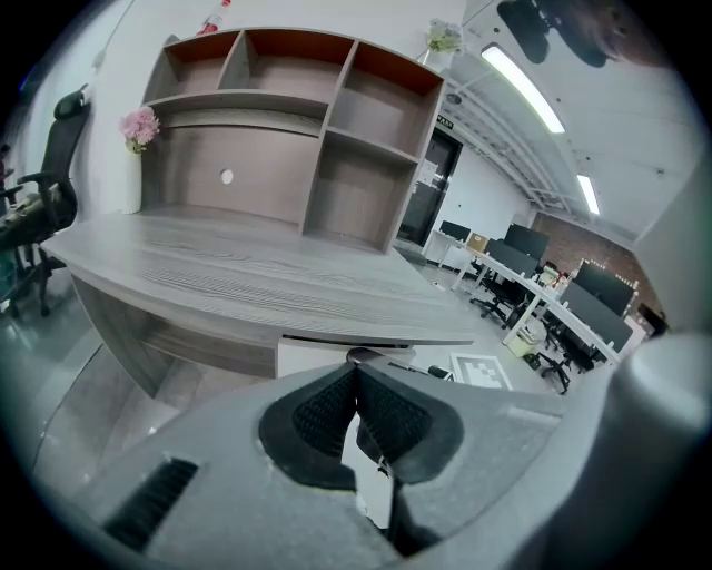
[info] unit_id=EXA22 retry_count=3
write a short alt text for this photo fisheye view of a gripper facing a grey desk with empty shelves in an office.
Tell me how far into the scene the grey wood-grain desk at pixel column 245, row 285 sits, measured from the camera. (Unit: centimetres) It's roughly 18.8 centimeters from the lens.
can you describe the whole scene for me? a gripper with dark textured fingers is in front of a grey wood-grain desk that has a hutch of mostly empty shelves, with a white vase of pink flowers on the left. behind it is an office with black chairs, white desks and monitors or dark screens under bright ceiling lights. the view is round and warped, like a fisheye lens.
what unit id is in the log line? it's EXA22
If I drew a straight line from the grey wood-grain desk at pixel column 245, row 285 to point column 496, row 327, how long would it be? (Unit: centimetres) Estimated: 289.0 centimeters.
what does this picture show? it shows a gripper's view of a wood-grain desk with a shelf unit on top, in a bright office with more desks and chairs behind.
